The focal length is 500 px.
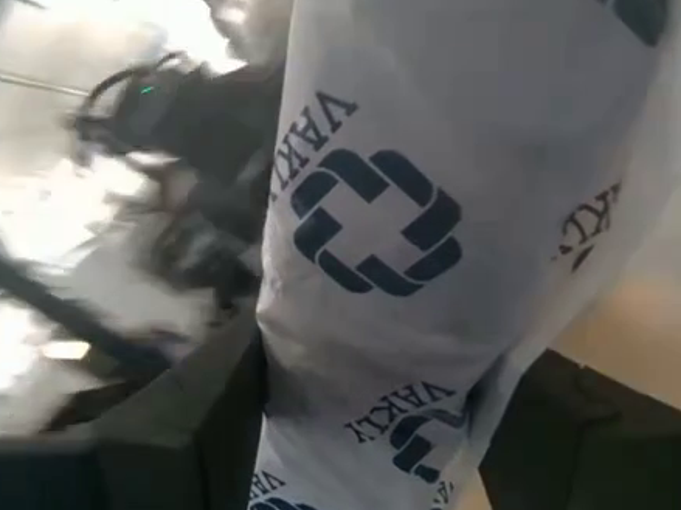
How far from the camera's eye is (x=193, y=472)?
0.07m

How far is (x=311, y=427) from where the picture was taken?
0.09 meters

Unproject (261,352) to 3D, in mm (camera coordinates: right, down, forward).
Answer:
(-14, 17, 88)

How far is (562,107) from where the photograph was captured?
0.06 m

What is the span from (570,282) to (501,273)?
12 mm

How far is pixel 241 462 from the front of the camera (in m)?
0.08

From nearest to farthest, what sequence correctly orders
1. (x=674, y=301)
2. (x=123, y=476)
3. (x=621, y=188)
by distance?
1. (x=123, y=476)
2. (x=621, y=188)
3. (x=674, y=301)

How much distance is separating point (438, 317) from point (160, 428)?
0.04m

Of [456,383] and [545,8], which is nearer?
[545,8]

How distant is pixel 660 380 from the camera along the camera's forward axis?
1.425 ft

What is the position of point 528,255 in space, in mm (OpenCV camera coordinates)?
(26, 0, 71)

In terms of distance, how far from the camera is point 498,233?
0.07m

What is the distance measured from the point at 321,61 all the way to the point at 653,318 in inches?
20.15

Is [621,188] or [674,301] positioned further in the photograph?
[674,301]

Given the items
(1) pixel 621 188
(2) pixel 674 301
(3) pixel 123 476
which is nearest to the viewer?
(3) pixel 123 476

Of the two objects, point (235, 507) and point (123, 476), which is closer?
point (123, 476)

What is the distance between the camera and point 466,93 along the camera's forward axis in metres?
0.06

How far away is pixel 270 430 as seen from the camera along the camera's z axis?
0.310 ft

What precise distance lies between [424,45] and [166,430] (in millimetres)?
57

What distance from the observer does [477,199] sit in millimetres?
68

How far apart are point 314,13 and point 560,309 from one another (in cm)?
5.6

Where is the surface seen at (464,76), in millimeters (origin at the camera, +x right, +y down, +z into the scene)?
(15, -22, 63)

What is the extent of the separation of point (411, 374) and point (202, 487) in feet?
0.12
